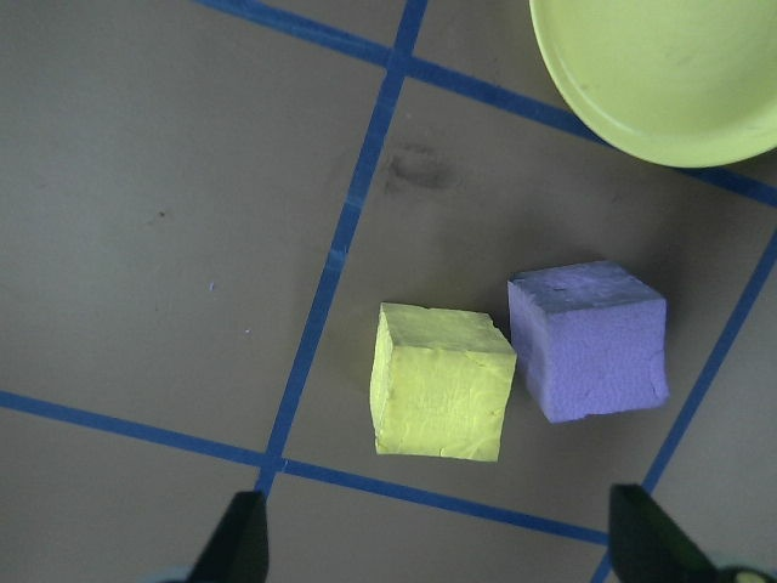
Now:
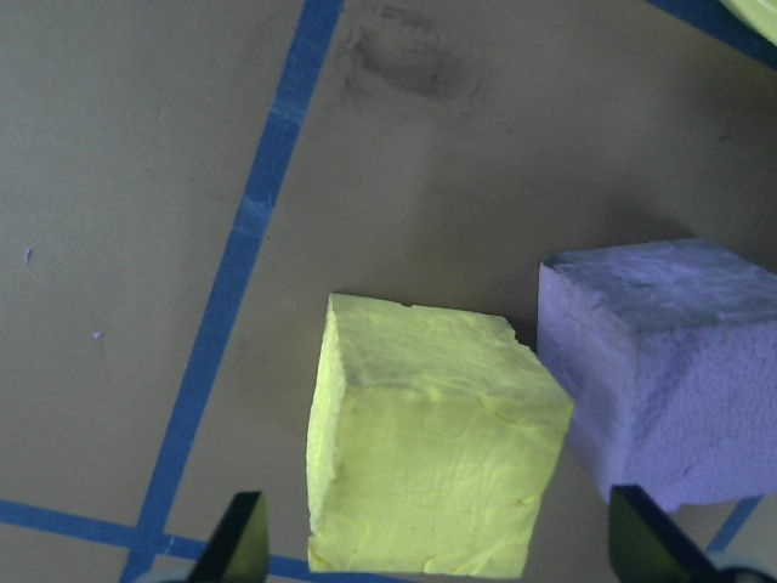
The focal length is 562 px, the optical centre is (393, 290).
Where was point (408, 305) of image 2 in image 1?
[428, 308]
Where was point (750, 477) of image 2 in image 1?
[626, 397]
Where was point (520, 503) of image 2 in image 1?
[492, 413]
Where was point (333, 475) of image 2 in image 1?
[388, 396]
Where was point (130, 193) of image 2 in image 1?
[268, 250]
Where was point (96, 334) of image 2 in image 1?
[246, 331]
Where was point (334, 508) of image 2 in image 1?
[389, 415]
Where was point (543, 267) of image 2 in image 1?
[508, 282]
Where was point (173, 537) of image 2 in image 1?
[287, 460]
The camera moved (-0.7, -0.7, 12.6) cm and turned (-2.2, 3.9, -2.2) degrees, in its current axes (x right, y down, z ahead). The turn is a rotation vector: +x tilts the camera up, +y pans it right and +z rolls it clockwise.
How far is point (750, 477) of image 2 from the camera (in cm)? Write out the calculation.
Same point in image 1: (626, 397)
Lens distortion: small
Corrected for the turn = (626, 397) rotated by (2.2, -3.9, 2.2) degrees = (577, 380)
Disparity in x = 577 - 750 = -173 px
Pixels from centre = 577 - 393 = 184 px
Depth = (focal length * move right - pixels from centre * move ahead) / disparity = (562 * (-0.7) - 184 * 12.6) / (-173) = (-393.4 - 2318.4) / (-173) = -2711.8 / (-173) = 15.7 cm
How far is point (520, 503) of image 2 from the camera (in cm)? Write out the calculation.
Same point in image 1: (492, 413)
Lens distortion: small
Corrected for the turn = (492, 413) rotated by (2.2, -3.9, 2.2) degrees = (448, 392)
Disparity in y = 392 - 503 = -111 px
Pixels from centre = 392 - 290 = 102 px
Depth = (focal length * move down - pixels from centre * move ahead) / disparity = (562 * (-0.7) - 102 * 12.6) / (-111) = (-393.4 - 1285.2) / (-111) = -1678.6 / (-111) = 15.1 cm
